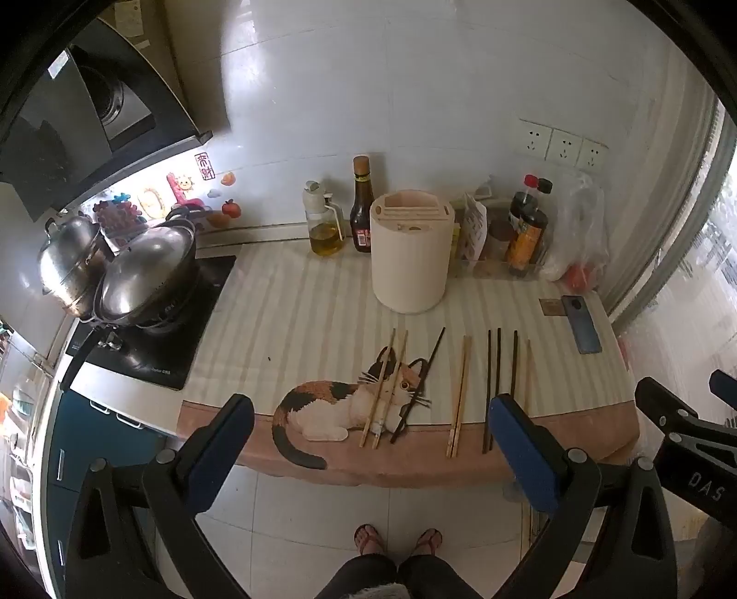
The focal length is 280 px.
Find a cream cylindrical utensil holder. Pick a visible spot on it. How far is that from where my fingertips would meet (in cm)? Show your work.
Where the fingertips would meet: pixel (370, 385), depth ≈ 13.1 cm
Cream cylindrical utensil holder: pixel (410, 251), depth ≈ 45.2 cm
Forward = object depth - fingertip depth = 45.2 - 13.1 = 32.1 cm
Right of the fingertips ≈ 6.5 cm
Down from the fingertips ≈ -13.3 cm
Straight-line distance = √(forward² + right² + down²) = √(32.1² + 6.5² + (-13.3)²) = 35.3 cm
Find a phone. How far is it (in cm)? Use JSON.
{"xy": [581, 325], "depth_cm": 50.7}
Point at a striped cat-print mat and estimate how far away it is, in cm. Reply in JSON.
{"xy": [286, 323], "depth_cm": 56.8}
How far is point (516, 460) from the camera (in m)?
0.08
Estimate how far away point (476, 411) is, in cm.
43.3
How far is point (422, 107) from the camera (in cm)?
45.4
